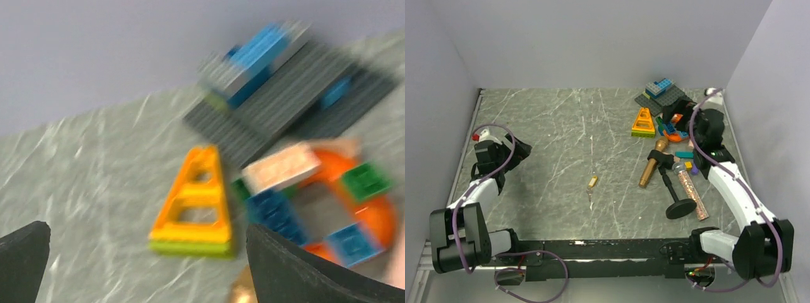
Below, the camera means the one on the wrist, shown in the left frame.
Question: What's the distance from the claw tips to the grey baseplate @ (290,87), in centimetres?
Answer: 32.7 cm

